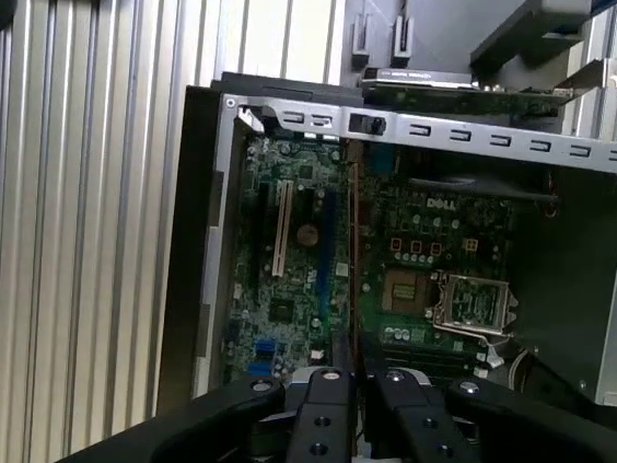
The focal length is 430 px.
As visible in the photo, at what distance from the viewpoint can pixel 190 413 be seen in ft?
0.324

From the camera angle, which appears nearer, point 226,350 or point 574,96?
point 574,96

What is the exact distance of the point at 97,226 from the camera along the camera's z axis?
41.7 centimetres

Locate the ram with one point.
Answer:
[353,244]

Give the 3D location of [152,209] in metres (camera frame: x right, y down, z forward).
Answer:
(-0.147, -0.021, 0.412)

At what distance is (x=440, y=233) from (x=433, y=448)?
328 mm

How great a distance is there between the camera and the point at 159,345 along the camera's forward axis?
0.425m

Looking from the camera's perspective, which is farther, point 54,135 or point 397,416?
point 54,135

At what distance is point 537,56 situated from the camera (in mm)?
375

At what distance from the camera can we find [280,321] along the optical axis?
1.327 ft

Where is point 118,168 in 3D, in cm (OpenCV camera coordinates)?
(-17.8, -6.0, 40.9)

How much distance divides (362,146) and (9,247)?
0.352 m

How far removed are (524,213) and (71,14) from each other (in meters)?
0.452

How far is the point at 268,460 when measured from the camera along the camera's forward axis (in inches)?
4.16

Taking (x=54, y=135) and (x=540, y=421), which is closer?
(x=540, y=421)

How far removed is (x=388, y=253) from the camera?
1.297 ft

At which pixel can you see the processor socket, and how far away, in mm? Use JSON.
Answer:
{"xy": [468, 303], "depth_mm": 396}

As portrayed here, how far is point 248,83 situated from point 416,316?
25.6cm

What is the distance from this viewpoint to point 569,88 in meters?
0.314
